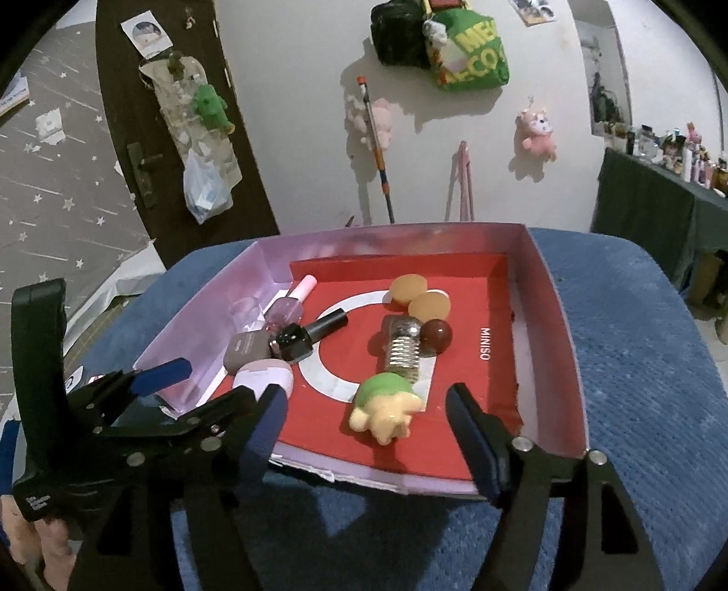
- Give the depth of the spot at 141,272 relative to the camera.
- The depth is 687 millimetres.
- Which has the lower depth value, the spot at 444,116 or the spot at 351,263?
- The closer one is the spot at 351,263.
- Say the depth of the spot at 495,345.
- Roughly 210 millimetres.
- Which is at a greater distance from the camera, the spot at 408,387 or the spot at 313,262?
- The spot at 313,262 is farther.
